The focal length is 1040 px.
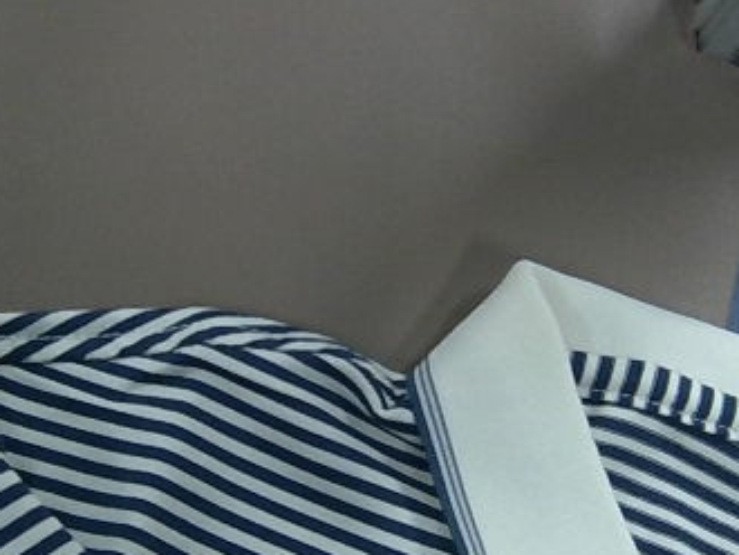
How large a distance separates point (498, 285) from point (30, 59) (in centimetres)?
13.0

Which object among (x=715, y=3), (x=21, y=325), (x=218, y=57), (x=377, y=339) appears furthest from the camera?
(x=715, y=3)

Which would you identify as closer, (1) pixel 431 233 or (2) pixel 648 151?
(1) pixel 431 233

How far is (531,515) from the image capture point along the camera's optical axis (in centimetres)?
23.4

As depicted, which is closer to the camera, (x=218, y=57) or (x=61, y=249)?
(x=61, y=249)

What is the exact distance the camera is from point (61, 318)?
0.767ft

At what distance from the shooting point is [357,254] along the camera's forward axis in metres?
0.261

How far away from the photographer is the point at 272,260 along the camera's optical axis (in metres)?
0.254

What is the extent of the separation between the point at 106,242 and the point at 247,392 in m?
0.050

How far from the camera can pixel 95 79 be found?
0.264 metres

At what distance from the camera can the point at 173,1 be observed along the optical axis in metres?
0.279

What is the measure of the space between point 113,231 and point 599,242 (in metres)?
0.124

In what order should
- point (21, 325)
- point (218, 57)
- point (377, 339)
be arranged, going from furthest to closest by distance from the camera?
point (218, 57), point (377, 339), point (21, 325)

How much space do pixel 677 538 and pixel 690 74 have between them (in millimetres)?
133

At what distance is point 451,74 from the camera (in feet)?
0.945

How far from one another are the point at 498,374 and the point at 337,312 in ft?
0.137

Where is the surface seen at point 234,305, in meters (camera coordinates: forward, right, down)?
(0.248, -0.032, 0.007)

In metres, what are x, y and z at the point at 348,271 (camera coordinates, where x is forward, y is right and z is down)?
(0.258, -0.005, -0.001)

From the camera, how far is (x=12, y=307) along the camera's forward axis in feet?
0.769

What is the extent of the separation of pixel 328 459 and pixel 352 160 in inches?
3.16

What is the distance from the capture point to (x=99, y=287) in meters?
0.241

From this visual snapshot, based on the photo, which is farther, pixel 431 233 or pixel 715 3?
pixel 715 3

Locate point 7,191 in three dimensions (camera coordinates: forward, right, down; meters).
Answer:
(0.246, -0.086, -0.020)
